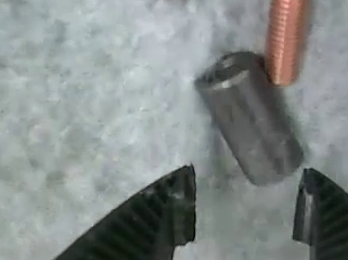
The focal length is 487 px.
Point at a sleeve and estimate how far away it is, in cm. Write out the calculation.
Pixel: (248, 117)
Opposite edges: (221, 58), (282, 179)
Apparent size = √((282 - 221)² + (179 - 58)²) = 136 px
True size ≈ 4.0 cm
Distance from the camera = focal length × true size / apparent size = 487 × 4.0 / 136 = 14.3 cm
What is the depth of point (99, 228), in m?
0.102
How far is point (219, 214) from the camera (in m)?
0.150
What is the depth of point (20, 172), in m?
0.142
